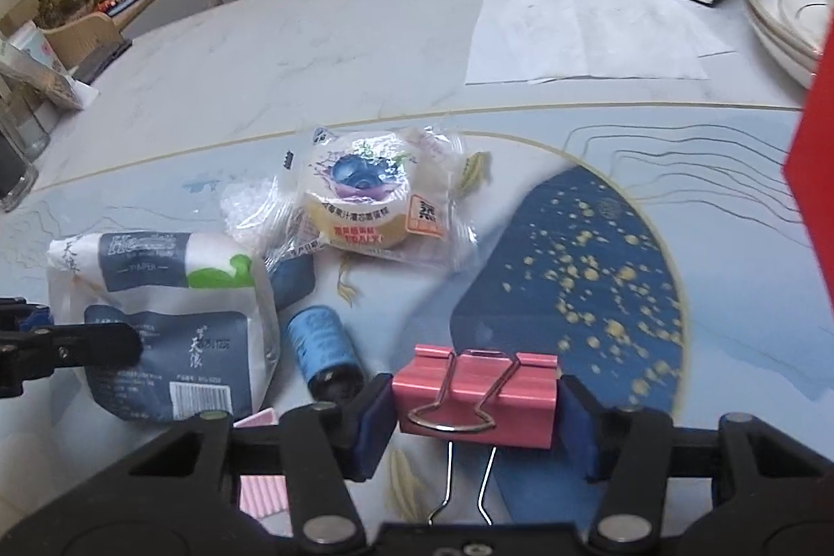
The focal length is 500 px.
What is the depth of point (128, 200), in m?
0.318
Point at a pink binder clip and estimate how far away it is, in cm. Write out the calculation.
Location: (480, 396)
Opposite edges: (406, 432), (550, 444)
Apparent size = sqrt((550 - 406)^2 + (444 - 432)^2) = 144 px
Actual size: about 4.1 cm
Depth = focal length * actual size / apparent size = 500 * 4.1 / 144 = 14.2 cm
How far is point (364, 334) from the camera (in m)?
0.223
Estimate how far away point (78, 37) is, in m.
0.539
